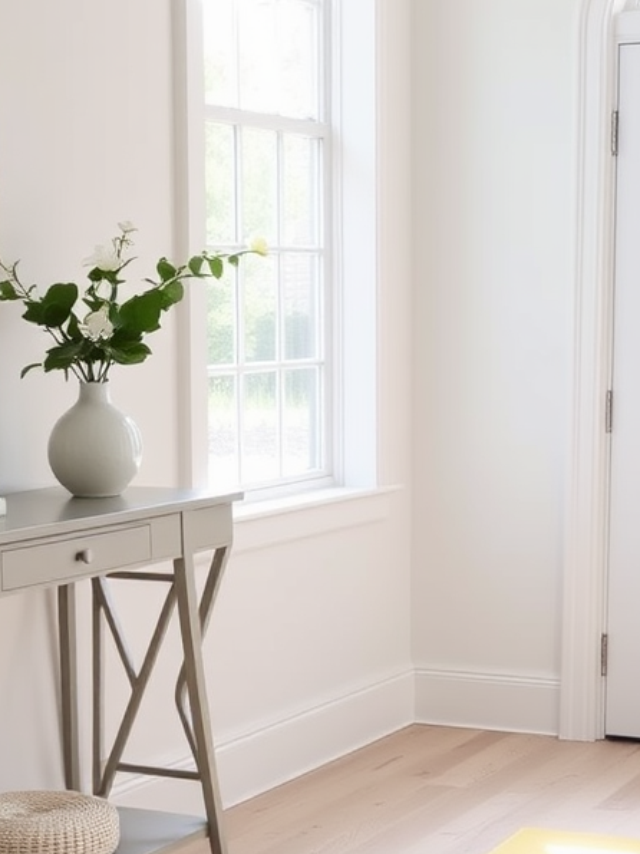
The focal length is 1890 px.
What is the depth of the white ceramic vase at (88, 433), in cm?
381.1
